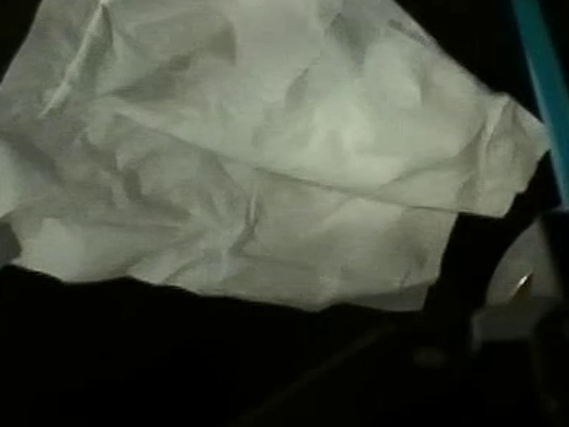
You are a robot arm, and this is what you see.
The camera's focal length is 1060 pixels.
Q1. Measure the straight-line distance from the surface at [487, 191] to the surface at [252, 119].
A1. about 10.1 cm

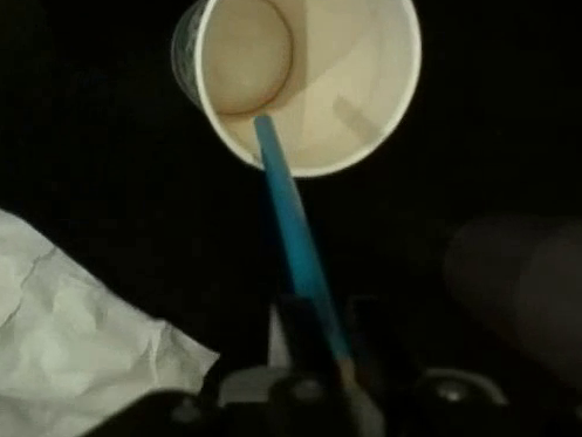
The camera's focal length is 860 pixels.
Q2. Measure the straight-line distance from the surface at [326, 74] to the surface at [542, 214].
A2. about 17.5 cm

